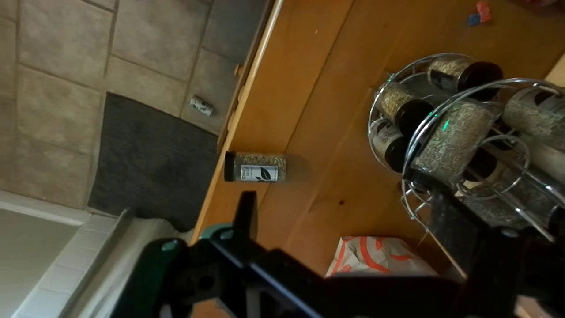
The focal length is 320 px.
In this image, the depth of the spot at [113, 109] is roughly 1.38 m.
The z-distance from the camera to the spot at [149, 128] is 1.42 m.
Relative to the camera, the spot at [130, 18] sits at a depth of 1.22 m.
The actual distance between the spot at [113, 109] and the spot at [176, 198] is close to 0.49 m.
